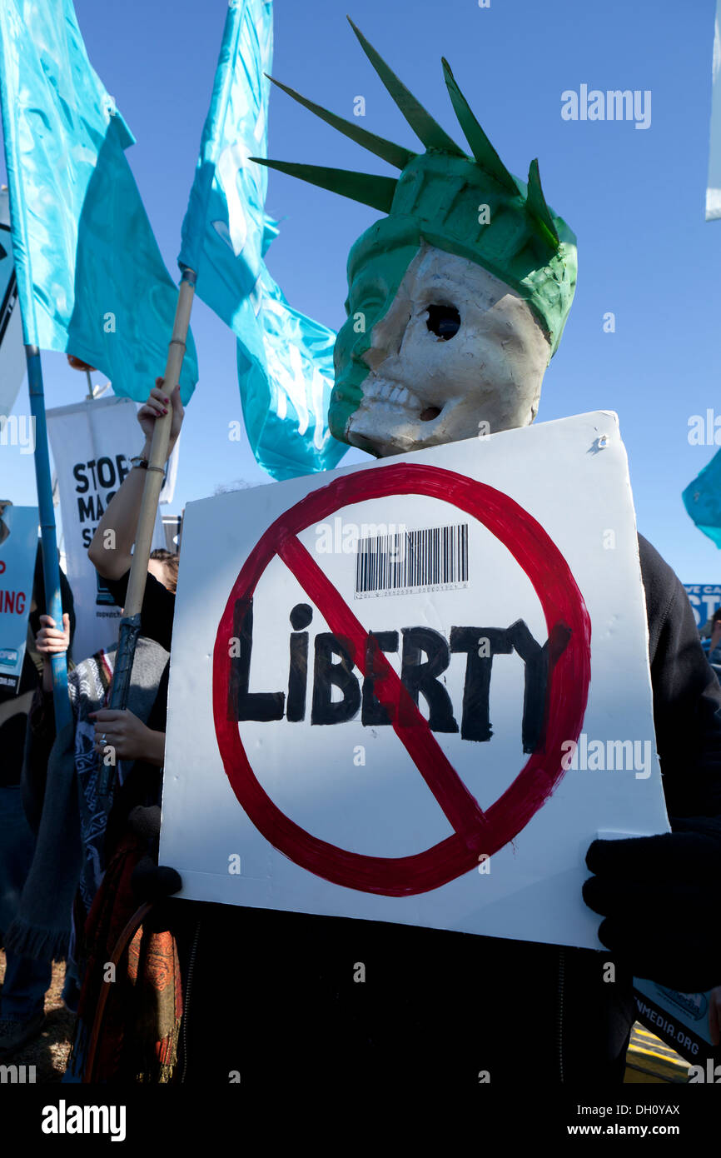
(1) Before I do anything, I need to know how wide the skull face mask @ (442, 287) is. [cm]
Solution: 27.6
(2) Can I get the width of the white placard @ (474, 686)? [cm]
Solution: 55.6
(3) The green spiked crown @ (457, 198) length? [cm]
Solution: 45.0
